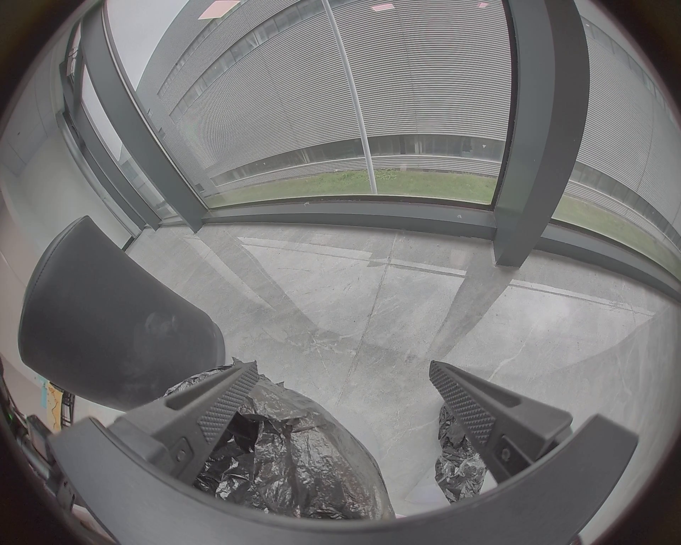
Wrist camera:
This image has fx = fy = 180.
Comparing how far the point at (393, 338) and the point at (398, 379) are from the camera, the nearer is the point at (398, 379).
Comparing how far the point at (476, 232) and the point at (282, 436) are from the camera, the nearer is the point at (282, 436).
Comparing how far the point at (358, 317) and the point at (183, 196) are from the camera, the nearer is the point at (358, 317).
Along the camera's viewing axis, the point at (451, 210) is 43.7 cm out.
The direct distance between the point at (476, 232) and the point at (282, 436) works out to 53.7 cm.
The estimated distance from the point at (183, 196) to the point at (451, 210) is 132.9 cm.
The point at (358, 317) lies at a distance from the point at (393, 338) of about 8.7 cm.
